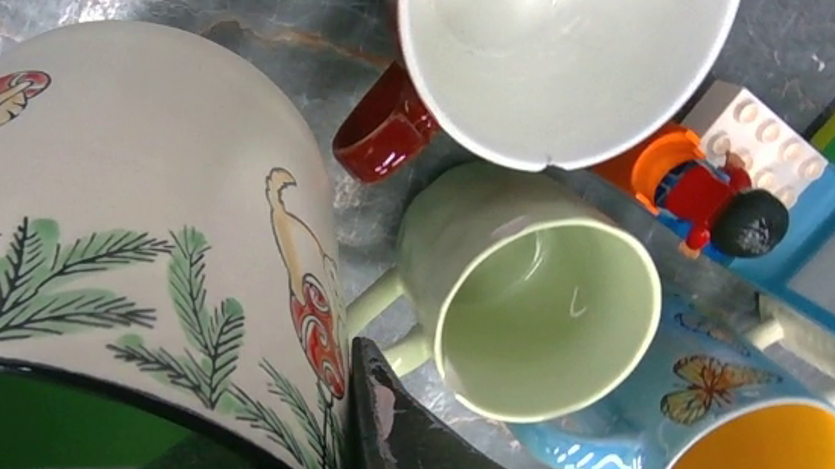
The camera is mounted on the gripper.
- the pale green mug grip opening: 108 mm
